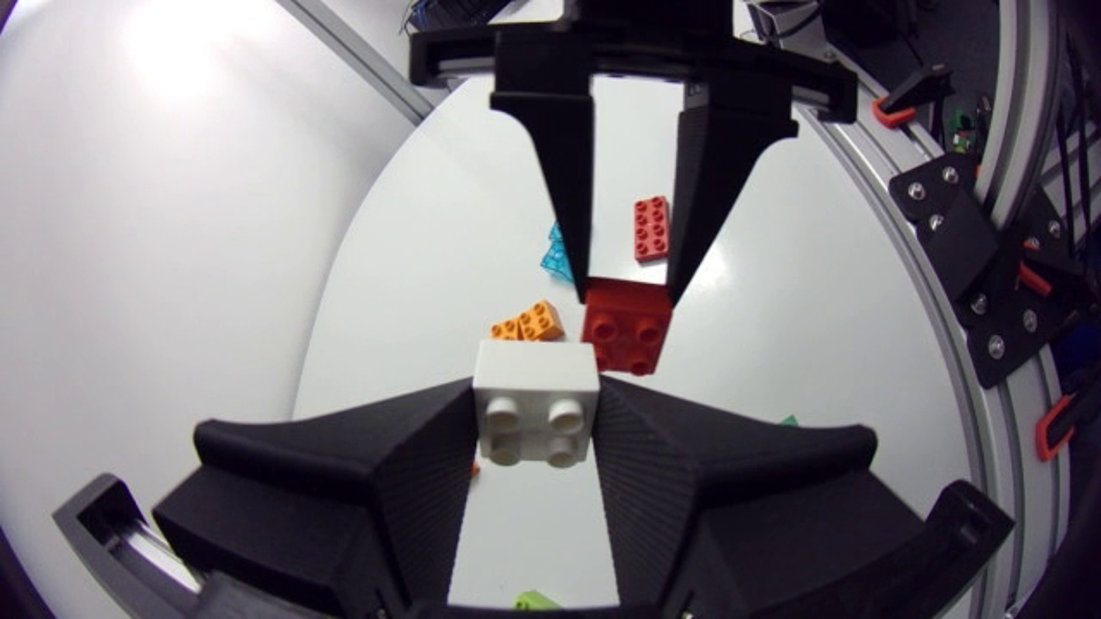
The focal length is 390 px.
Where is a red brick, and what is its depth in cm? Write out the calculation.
Location: (627, 327)
Edge pixels: (584, 323), (666, 332)
Size in pixels = √((666 − 584)² + (332 − 323)²) = 82 px
Actual size ≈ 2.9 cm
Distance = focal length × actual size / size in pixels = 390 × 2.9 / 82 = 13.8 cm
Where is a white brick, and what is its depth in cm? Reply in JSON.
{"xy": [537, 404], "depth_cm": 9.8}
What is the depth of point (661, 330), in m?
0.132
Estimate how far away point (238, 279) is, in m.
0.614
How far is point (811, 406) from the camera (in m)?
0.195
